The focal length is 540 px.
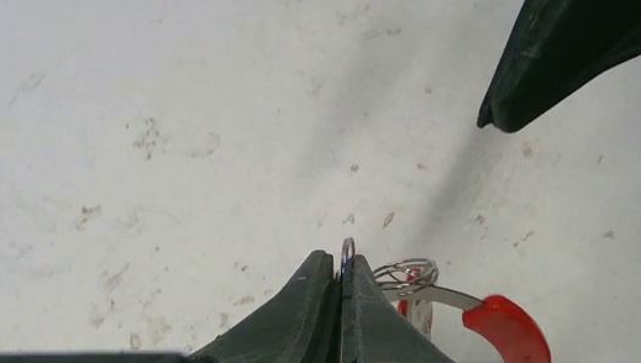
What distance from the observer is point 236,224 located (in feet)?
1.131

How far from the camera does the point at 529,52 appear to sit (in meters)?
0.107

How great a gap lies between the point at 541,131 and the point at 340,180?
0.131 m

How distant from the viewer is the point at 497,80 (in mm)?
114

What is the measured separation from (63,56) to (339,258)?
1.043ft

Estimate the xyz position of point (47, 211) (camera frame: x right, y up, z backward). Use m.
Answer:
(-0.191, -0.022, -0.387)

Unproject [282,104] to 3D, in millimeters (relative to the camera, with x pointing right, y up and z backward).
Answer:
(-27, 55, -389)

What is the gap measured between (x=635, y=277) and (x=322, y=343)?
0.239m

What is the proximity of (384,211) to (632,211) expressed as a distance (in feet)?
0.465

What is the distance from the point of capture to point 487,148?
331 mm

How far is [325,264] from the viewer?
0.130 m

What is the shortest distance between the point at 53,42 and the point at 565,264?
45.3cm

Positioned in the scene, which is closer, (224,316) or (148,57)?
(224,316)

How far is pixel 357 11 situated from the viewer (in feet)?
1.384

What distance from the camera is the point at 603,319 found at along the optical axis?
0.263 m

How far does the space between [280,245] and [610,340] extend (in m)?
0.190

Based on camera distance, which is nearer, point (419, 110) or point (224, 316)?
point (224, 316)

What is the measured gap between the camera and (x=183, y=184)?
1.219 feet

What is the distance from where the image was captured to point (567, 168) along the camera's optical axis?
31.1 cm

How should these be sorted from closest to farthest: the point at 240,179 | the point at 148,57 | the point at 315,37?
the point at 240,179 → the point at 315,37 → the point at 148,57

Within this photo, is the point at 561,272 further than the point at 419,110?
No

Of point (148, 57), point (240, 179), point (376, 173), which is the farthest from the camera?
point (148, 57)

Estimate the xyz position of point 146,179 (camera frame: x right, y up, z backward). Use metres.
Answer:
(-0.121, 0.001, -0.382)
